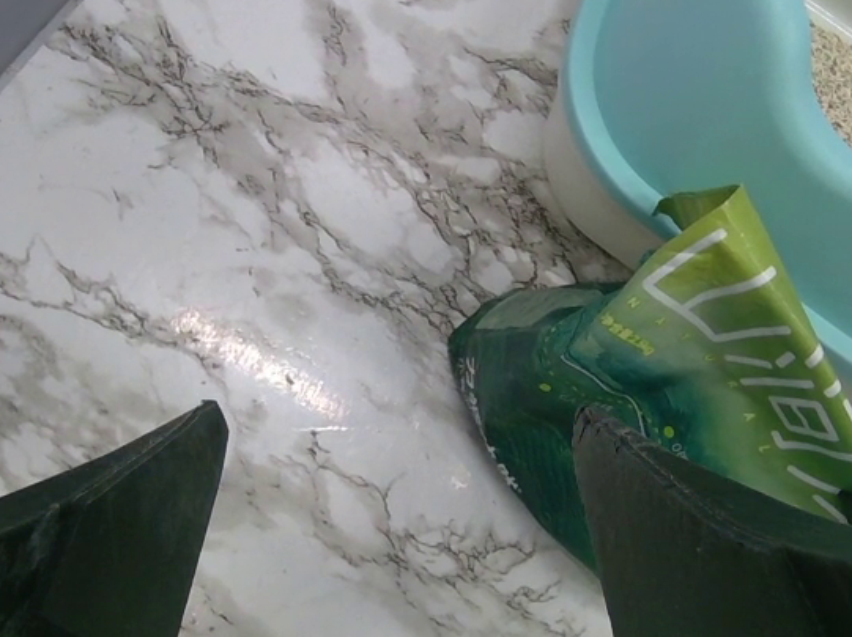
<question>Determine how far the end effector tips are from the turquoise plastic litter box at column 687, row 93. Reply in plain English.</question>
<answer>It measures 0.21m.</answer>
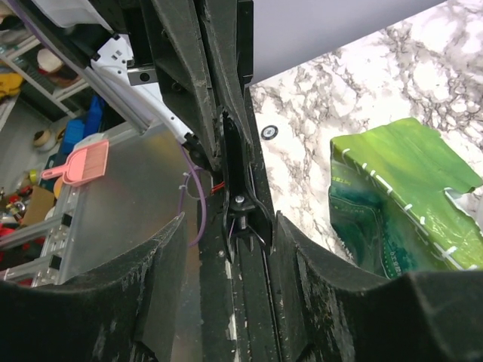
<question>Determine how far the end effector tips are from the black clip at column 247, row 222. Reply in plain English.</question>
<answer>It measures 0.01m.</answer>
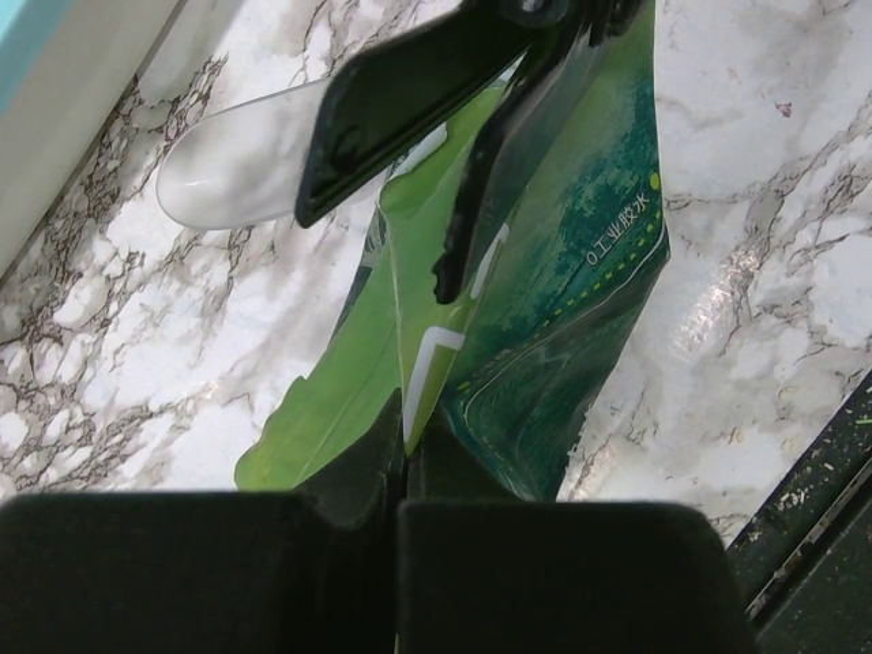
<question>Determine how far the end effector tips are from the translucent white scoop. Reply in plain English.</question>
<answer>It measures 0.22m.</answer>
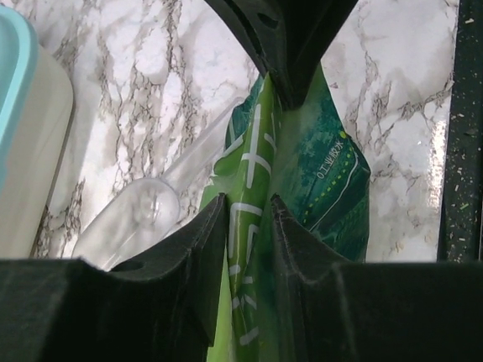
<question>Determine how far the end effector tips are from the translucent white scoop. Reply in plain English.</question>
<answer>It measures 0.24m.</answer>
